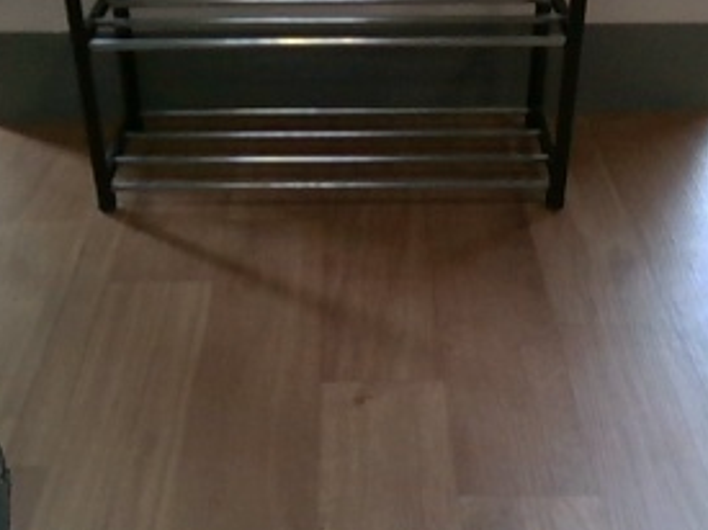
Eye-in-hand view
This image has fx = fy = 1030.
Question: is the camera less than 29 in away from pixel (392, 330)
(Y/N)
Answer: N.

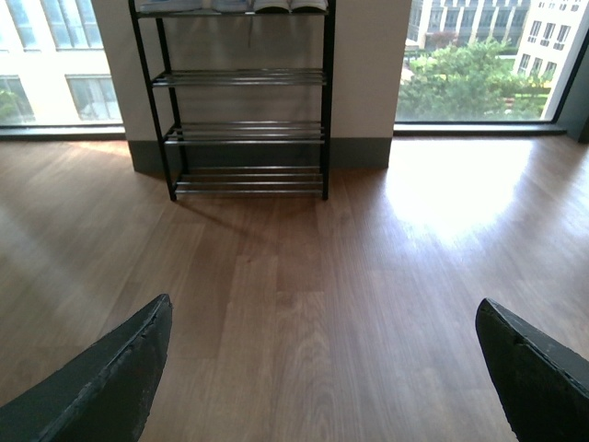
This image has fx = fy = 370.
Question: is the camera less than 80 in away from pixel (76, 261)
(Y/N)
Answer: Y.

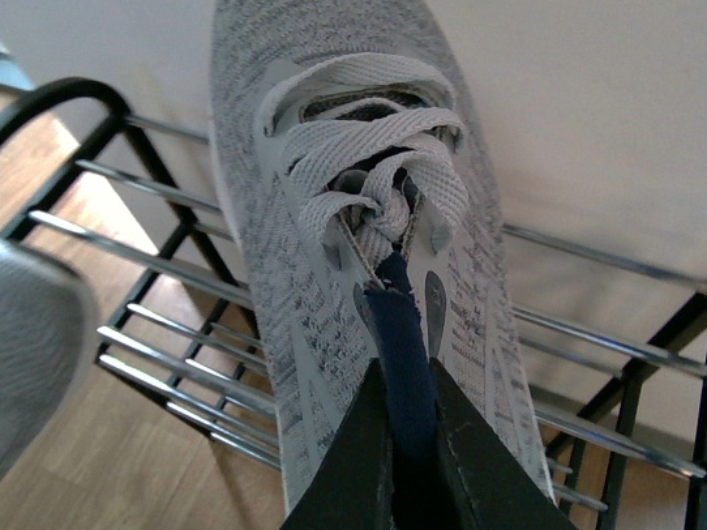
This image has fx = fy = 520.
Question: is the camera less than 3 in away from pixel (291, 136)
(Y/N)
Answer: N.

